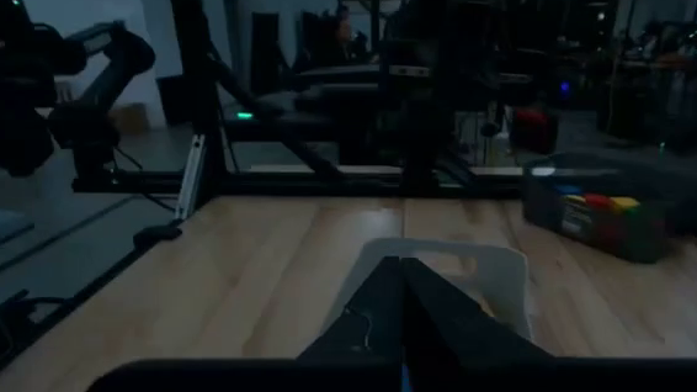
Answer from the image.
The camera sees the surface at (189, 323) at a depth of 38.7 centimetres.
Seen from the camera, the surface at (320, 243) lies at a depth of 53.6 centimetres.
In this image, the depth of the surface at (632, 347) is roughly 33.2 centimetres.
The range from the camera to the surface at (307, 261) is 49.1 centimetres.
